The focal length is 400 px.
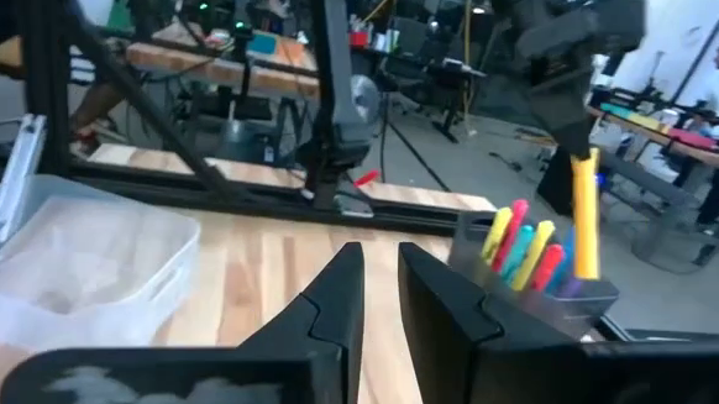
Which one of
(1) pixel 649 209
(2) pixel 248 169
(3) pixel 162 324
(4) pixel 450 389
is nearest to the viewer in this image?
(4) pixel 450 389

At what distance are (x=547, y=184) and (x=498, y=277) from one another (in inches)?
131.70

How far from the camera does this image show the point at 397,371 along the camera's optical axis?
40.6 centimetres

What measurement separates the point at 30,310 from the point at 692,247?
4.057m

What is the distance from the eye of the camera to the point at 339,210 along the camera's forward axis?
2.065ft

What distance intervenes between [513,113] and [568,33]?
18.176 ft

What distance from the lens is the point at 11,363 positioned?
1.017 feet

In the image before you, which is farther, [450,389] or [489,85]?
[489,85]

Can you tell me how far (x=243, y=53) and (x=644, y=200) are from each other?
134.70 inches

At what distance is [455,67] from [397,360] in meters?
4.410

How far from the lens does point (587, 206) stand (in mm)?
361

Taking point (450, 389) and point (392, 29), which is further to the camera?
point (392, 29)

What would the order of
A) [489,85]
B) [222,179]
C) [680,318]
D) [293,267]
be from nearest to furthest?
[293,267] → [222,179] → [680,318] → [489,85]

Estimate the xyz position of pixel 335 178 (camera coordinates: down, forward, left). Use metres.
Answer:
(-0.036, 0.606, 0.037)

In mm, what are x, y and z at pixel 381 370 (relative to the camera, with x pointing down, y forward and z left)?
(167, 403, -21)

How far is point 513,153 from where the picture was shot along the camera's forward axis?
4679 mm

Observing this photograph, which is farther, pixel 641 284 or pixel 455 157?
pixel 455 157

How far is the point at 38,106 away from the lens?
1.511 ft

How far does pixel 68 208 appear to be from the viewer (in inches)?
18.32

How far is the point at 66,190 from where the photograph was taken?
421 mm

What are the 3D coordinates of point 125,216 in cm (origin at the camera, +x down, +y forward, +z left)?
(1.7, 46.9, 27.8)

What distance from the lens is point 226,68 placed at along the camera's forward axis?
4.681 ft

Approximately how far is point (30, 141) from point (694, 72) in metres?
4.564
